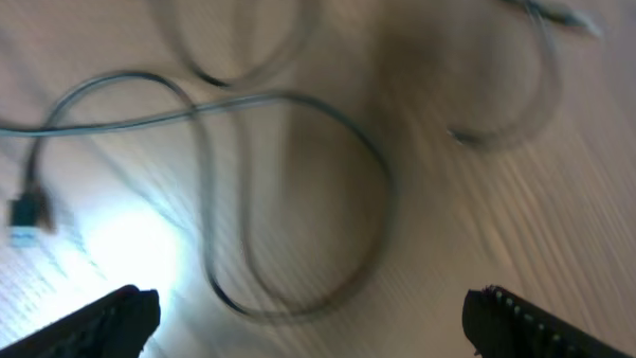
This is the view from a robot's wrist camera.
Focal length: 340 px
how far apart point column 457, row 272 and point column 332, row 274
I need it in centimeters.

11.3 centimeters

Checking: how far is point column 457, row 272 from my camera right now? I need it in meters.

0.300 meters

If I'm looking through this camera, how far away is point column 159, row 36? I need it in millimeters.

241 millimeters

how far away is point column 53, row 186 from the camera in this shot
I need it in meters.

0.232 meters

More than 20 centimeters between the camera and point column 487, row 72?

yep

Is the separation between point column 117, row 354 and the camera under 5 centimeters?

nope

